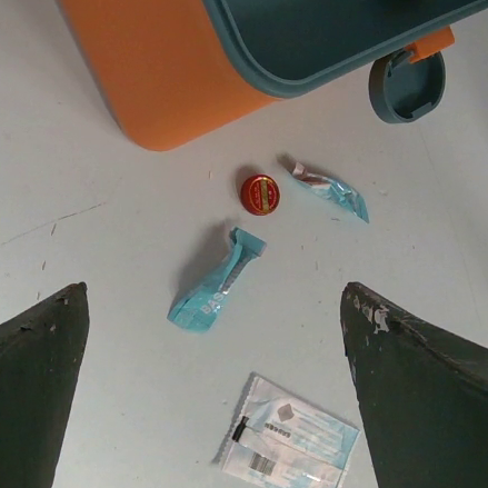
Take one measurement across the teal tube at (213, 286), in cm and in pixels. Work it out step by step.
Actual span ≈ 6.9 cm
Edge pixels: (183, 328), (252, 235)
Apparent span = √((252 - 183)² + (328 - 235)²) = 116 px
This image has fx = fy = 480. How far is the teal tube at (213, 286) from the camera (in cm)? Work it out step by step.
Depth = focal length · actual span / apparent span = 480 · 6.9 / 116 = 28.6 cm
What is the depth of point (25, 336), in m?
0.101
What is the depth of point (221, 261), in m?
0.289
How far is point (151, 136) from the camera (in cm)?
23.6
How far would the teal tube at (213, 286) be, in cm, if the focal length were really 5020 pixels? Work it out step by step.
Depth = focal length · actual span / apparent span = 5020 · 6.9 / 116 = 298.6 cm
